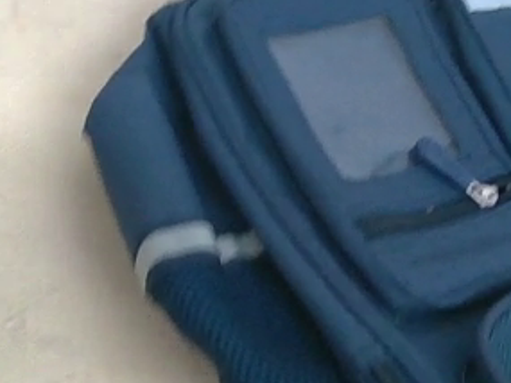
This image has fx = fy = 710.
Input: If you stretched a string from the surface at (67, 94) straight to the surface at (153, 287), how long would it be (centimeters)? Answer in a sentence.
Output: That's roughly 12.7 centimetres.
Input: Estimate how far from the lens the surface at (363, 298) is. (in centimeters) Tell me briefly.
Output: Approximately 24.2 centimetres.
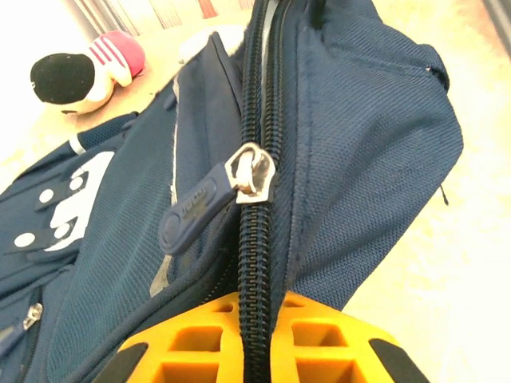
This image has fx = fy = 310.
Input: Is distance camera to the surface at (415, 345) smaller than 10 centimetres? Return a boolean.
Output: False
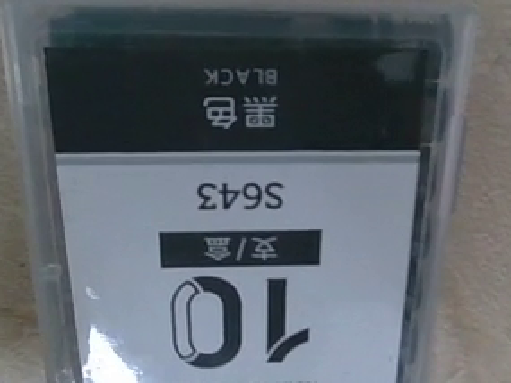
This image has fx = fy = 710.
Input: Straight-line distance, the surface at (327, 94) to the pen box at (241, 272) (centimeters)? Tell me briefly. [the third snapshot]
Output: approx 2.6 centimetres
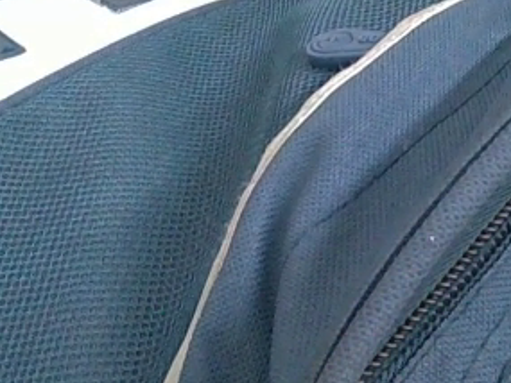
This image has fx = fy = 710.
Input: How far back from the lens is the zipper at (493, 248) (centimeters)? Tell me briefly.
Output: Looks like 10.7 centimetres.
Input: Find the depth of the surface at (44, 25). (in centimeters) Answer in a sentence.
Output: It's about 24.4 centimetres away.
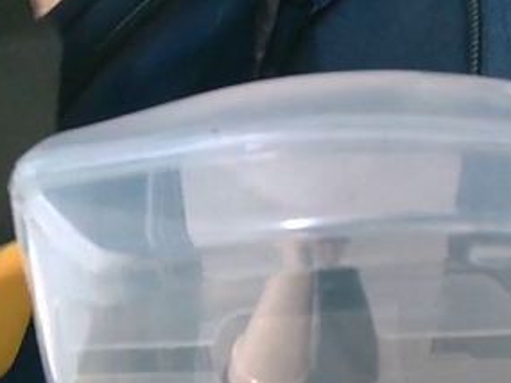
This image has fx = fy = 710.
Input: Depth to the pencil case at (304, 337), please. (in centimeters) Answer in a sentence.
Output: Its depth is about 5.9 centimetres.
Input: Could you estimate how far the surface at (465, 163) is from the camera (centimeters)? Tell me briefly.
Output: 5.9 centimetres or so.
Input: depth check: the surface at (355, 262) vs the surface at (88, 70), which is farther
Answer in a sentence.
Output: The surface at (88, 70) is further.
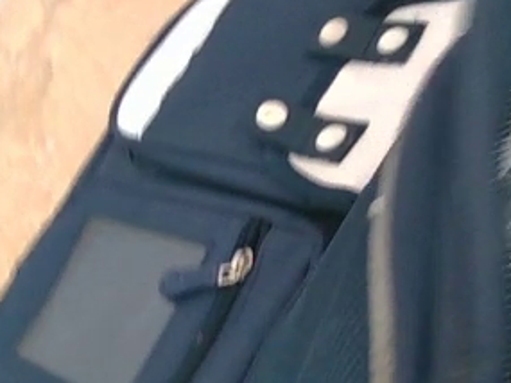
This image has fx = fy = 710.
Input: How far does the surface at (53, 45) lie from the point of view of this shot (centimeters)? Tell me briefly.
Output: 56.1 centimetres from the camera.
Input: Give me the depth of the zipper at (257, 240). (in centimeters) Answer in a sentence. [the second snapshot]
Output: The camera is 7.4 centimetres from the zipper at (257, 240).
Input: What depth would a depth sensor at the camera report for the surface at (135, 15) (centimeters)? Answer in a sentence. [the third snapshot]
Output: It's about 8.3 centimetres away.
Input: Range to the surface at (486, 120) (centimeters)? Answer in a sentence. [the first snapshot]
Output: The depth is 32.3 centimetres.
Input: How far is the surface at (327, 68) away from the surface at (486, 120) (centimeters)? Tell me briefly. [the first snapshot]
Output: Roughly 8.2 centimetres in a straight line.
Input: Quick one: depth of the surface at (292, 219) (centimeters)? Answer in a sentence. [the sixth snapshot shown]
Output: I'd say 28.7 centimetres.
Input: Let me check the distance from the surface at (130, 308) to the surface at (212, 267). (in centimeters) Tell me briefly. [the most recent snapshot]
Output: Roughly 4.5 centimetres.
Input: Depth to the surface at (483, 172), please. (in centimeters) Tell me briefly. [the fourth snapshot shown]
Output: Depth: 10.4 centimetres.
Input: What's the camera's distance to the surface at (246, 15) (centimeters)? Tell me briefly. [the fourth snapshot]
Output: Approximately 19.5 centimetres.
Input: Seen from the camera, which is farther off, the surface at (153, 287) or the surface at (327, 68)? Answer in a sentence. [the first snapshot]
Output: The surface at (327, 68) sits farther back.
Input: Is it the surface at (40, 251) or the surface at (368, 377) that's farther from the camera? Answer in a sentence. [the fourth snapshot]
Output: The surface at (40, 251) is the farther one.
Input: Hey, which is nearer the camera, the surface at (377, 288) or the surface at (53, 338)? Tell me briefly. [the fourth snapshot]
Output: Going with the surface at (377, 288).
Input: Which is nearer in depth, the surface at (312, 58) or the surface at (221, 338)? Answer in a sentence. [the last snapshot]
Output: That's the surface at (221, 338).
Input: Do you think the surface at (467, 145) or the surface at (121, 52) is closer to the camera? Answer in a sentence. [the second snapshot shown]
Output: That's the surface at (467, 145).
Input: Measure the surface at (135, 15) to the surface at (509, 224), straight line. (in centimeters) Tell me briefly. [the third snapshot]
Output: About 6.1 centimetres.
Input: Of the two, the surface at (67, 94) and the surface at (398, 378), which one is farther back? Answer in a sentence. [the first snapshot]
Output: It's the surface at (67, 94).
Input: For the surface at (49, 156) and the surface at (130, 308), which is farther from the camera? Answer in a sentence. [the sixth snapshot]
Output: The surface at (49, 156) is farther.
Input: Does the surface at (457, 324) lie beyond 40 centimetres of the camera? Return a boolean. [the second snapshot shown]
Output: False
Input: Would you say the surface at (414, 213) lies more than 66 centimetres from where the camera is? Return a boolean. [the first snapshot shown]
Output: False
